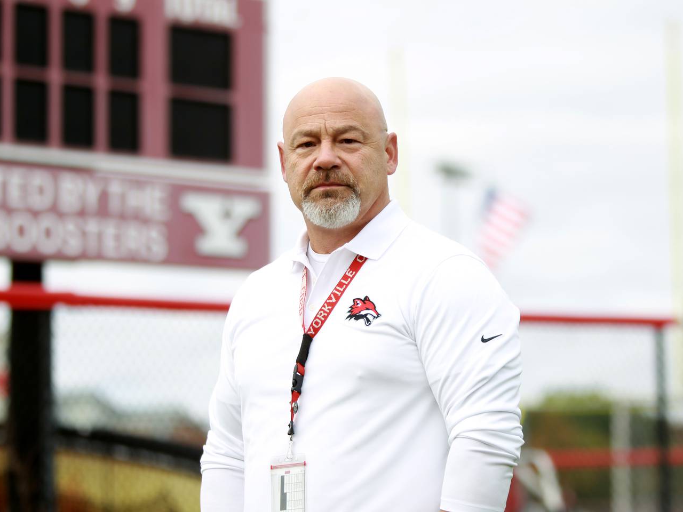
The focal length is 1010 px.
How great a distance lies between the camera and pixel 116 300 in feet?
12.4

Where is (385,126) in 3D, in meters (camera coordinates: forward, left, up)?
(2.01, -0.09, 0.26)

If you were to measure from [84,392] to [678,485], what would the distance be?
3.04 meters

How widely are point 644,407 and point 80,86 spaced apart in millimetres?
4567

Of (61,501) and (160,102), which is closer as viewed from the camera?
(61,501)

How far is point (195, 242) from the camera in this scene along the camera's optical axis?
7.61 metres

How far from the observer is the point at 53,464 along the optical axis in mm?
3817

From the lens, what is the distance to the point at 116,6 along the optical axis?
7.50 meters

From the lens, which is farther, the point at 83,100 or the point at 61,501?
the point at 83,100

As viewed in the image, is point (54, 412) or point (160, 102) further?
point (160, 102)

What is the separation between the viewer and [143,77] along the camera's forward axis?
24.8 feet

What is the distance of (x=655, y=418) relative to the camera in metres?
4.54

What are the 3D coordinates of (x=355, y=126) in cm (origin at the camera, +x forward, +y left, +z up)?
(194, -3, 25)

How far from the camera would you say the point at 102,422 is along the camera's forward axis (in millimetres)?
3977

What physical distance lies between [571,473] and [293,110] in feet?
37.2

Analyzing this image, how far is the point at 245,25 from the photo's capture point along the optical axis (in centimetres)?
803

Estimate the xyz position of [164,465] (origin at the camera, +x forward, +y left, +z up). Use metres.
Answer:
(3.99, 0.70, -0.83)

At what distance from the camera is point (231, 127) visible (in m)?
7.89

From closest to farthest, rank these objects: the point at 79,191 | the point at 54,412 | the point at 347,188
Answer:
the point at 347,188, the point at 54,412, the point at 79,191

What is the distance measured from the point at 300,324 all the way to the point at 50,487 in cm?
222

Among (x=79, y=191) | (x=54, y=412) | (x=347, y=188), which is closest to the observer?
(x=347, y=188)

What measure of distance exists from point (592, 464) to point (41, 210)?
4.01m

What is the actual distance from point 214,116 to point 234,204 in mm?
714
